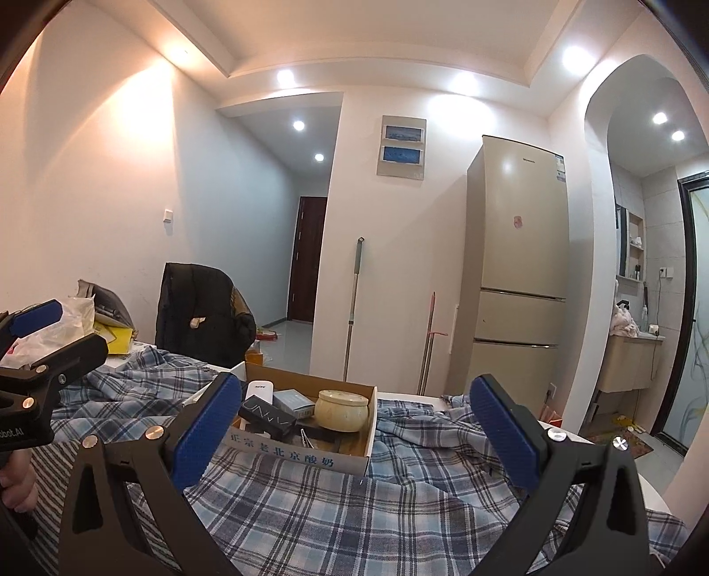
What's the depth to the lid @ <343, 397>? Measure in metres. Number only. 0.337
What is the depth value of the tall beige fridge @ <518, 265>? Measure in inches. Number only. 45.4
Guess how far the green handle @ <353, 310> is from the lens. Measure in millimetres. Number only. 1777
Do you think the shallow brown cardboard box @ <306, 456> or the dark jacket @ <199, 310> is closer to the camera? shallow brown cardboard box
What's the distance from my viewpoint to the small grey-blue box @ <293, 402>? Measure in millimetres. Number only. 369
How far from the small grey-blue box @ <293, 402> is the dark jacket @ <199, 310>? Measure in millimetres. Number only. 1312
